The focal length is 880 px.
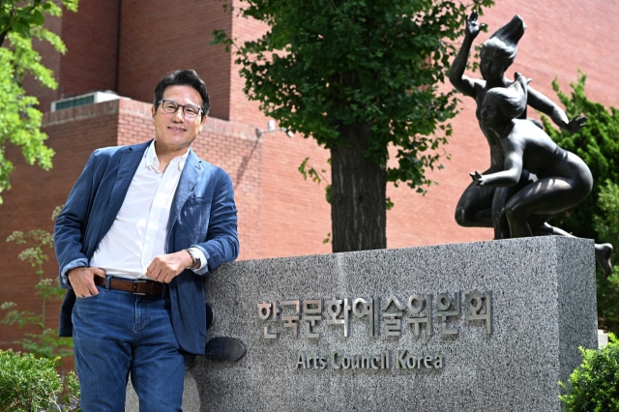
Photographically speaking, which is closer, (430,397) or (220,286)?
(430,397)

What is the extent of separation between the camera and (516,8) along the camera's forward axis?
23.8 metres

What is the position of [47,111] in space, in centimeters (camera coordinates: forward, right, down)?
(1936, -574, -207)

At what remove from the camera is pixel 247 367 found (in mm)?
5328

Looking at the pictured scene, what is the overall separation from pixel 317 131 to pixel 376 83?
0.93 metres

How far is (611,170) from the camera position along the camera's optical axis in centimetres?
1639

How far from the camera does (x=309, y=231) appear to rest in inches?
752

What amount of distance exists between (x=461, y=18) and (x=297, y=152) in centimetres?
816

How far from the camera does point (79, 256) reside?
4277 millimetres

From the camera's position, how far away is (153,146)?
4.64 metres

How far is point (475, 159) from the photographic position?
2295 centimetres

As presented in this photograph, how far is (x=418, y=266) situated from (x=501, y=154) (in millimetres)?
1897

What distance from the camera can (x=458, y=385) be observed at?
4520 mm

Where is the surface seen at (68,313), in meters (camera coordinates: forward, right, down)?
(4.56, -1.25, 0.56)

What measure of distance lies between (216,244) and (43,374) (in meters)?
1.95

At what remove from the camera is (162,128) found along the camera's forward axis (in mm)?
4520

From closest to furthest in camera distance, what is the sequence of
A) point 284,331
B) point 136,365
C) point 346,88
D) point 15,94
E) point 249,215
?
point 136,365 → point 284,331 → point 346,88 → point 15,94 → point 249,215

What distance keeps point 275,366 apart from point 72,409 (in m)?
2.33

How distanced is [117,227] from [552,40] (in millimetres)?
22738

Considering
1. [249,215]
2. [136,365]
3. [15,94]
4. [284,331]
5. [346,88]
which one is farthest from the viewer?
[249,215]

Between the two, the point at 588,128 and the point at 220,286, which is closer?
the point at 220,286

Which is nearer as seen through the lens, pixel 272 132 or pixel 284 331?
pixel 284 331

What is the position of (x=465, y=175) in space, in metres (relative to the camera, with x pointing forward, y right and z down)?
(22.62, 4.01, -0.78)
